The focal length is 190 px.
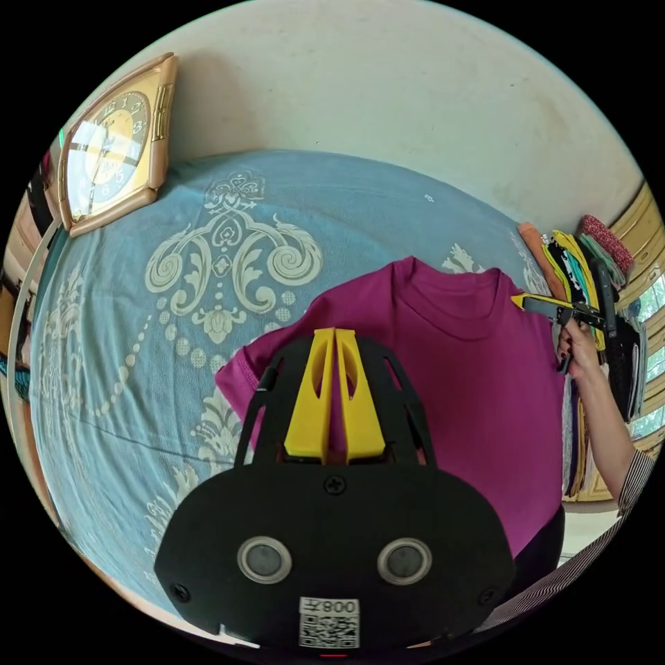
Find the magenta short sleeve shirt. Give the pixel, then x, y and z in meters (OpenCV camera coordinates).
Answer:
[471,388], at (0.217, 0.079, 0.261)

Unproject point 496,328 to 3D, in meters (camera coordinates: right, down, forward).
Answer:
(0.317, -0.020, 0.305)

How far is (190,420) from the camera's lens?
7.12 inches

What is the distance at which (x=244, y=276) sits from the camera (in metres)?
0.246

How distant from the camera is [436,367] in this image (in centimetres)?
25.7

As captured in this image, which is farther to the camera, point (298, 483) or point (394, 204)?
point (394, 204)

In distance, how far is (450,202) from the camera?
419mm

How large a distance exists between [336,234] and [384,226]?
103mm

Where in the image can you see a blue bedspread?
[104,360]

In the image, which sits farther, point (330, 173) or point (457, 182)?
point (457, 182)

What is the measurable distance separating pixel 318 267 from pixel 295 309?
0.250 ft

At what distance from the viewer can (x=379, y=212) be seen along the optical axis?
1.092 ft

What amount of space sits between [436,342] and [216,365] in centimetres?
30.1

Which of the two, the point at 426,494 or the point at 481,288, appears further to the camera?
the point at 481,288

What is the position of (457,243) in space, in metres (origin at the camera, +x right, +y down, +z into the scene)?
(0.279, -0.217, 0.362)

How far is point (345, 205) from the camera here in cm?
32.1

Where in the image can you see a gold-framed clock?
(114, 145)

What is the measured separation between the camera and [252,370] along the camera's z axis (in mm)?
180

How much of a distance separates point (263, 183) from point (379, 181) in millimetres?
269

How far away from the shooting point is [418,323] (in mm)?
270
